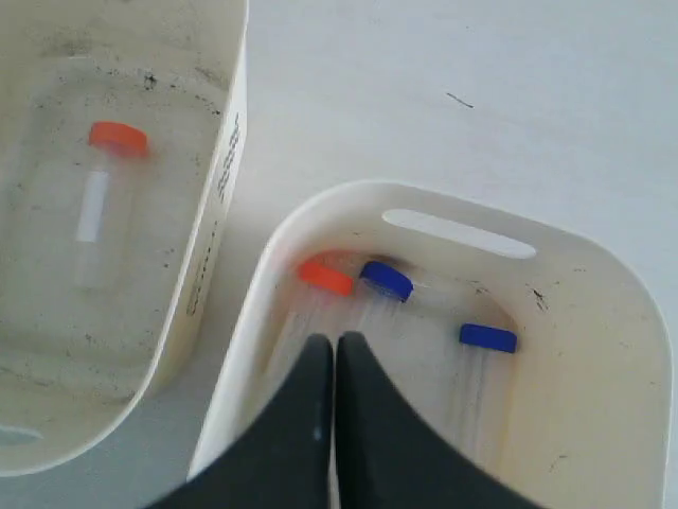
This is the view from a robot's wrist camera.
Q: If I'm looking through this camera, how far away is pixel x=120, y=170?
A: 357 mm.
Q: Tell me the distance between pixel x=153, y=83 and pixel x=188, y=445.
A: 244 mm.
Q: distance from camera to pixel x=152, y=195?
A: 354 mm.
